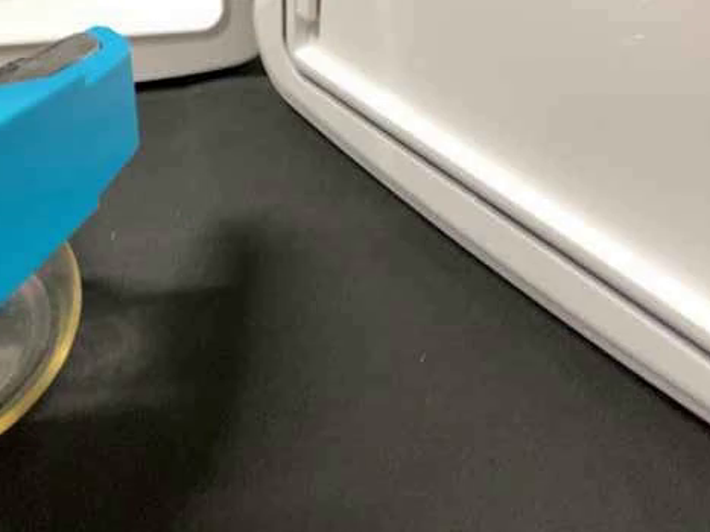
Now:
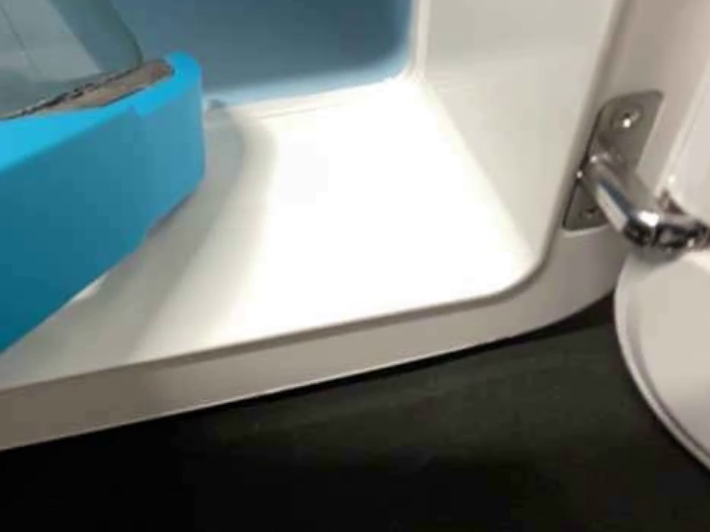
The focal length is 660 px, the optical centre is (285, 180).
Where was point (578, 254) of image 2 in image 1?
[241, 13]
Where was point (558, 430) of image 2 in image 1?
[235, 103]
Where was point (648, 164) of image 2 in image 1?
out of view
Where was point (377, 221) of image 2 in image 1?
[159, 7]
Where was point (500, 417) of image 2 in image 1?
[210, 99]
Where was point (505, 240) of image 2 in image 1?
[213, 9]
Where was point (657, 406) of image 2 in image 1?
[275, 83]
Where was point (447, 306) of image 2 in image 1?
[182, 34]
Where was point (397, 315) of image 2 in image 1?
[156, 36]
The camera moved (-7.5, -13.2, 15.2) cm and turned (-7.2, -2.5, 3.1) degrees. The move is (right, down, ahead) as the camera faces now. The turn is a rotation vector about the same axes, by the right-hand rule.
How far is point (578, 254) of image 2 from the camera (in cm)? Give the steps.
Match in image 1: (241, 13)
Lens distortion: small
Without the rotation = (241, 13) rotated by (7.2, 2.5, -3.1) degrees = (257, -76)
Parallax in y = -76 - 254 = -330 px
Pixels from centre = -76 - 180 = -256 px
Depth = (focal length * move down - pixels from centre * move ahead) / parallax = (660 * (-13.2) - (-256) * 15.2) / (-330) = (-8712 - (-3891.2)) / (-330) = -4820.8 / (-330) = 14.6 cm
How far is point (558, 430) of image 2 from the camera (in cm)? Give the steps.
Match in image 1: (235, 103)
Lens distortion: small
Without the rotation = (235, 103) rotated by (7.2, 2.5, -3.1) degrees = (257, 20)
Parallax in y = 20 - 430 = -410 px
Pixels from centre = 20 - 180 = -160 px
Depth = (focal length * move down - pixels from centre * move ahead) / parallax = (660 * (-13.2) - (-160) * 15.2) / (-410) = (-8712 - (-2432)) / (-410) = -6280 / (-410) = 15.3 cm
